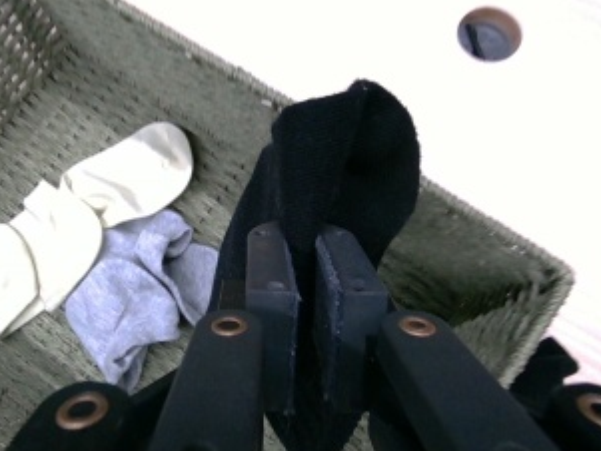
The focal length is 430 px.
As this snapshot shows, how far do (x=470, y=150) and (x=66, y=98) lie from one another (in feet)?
1.068

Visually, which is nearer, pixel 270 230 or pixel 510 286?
pixel 270 230

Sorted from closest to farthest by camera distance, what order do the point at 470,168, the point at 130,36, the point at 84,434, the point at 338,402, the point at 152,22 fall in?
1. the point at 84,434
2. the point at 338,402
3. the point at 152,22
4. the point at 130,36
5. the point at 470,168

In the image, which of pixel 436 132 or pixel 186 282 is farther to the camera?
pixel 436 132

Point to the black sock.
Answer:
(350, 162)

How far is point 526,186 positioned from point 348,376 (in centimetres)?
30.8

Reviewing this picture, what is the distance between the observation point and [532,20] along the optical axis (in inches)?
14.49

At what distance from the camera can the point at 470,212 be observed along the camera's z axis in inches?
8.28

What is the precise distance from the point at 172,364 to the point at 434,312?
0.620 feet

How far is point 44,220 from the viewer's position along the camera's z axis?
1.019 feet

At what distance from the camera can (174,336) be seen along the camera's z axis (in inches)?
11.34

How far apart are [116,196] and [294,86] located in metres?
0.164

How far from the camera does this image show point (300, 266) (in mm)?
103

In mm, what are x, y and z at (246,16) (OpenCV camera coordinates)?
(-46, -175, 362)

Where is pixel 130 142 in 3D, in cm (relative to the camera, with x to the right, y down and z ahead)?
(-13.4, -6.5, 33.0)

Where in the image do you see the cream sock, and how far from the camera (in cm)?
(76, 226), 30.0 cm

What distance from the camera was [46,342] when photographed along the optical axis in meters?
0.302

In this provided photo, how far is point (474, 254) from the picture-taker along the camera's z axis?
0.243 m

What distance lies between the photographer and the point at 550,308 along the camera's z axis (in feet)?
0.659
